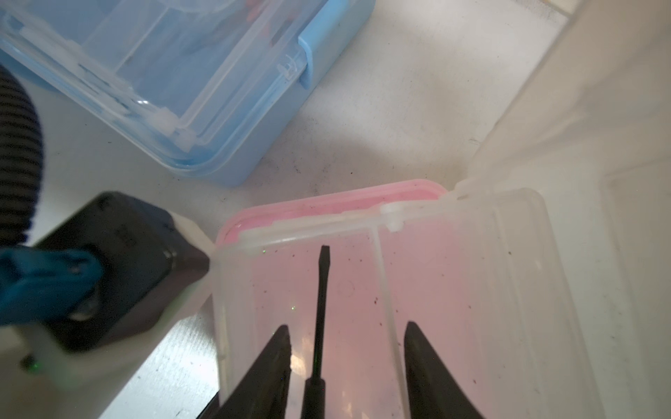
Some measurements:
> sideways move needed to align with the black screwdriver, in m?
0.008 meters to the left
